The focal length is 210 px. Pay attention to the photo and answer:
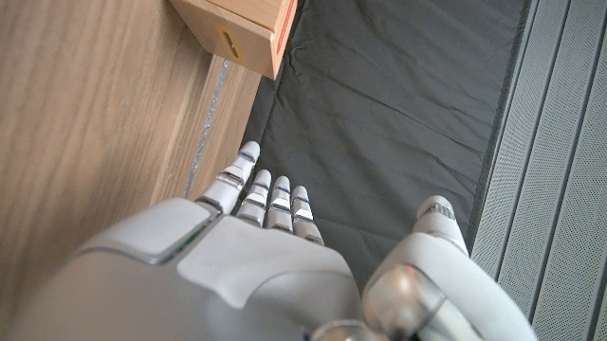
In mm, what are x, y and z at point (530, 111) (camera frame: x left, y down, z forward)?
(-1536, -424, 1449)

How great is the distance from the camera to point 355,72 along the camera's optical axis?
679 mm

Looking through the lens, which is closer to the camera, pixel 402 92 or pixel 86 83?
pixel 86 83

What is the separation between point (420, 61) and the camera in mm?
734

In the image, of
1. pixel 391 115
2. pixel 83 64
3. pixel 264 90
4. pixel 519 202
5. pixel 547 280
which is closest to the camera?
pixel 83 64

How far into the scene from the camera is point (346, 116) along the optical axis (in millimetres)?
671

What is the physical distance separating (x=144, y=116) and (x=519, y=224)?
1869mm

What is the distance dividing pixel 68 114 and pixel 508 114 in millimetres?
2260

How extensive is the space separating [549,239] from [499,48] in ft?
3.378

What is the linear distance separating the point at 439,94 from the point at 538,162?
3.759ft

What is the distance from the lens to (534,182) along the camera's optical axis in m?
1.301

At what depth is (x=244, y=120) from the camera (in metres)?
0.532

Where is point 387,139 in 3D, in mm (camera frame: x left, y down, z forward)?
(-266, -117, 698)

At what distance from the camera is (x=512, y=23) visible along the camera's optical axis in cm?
80.1

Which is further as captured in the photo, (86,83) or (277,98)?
(277,98)

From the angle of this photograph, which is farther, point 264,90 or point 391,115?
point 391,115

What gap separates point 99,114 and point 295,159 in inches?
20.14

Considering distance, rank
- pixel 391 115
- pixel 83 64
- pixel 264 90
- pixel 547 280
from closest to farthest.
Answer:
pixel 83 64 → pixel 264 90 → pixel 391 115 → pixel 547 280

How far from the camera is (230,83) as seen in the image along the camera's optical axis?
0.368m

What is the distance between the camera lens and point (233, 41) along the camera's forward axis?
7.86 inches

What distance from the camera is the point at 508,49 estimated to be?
2.621 ft

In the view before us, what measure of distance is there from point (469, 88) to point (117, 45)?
983mm

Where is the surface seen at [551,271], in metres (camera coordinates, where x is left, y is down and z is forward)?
(-1.284, 0.454, 1.108)
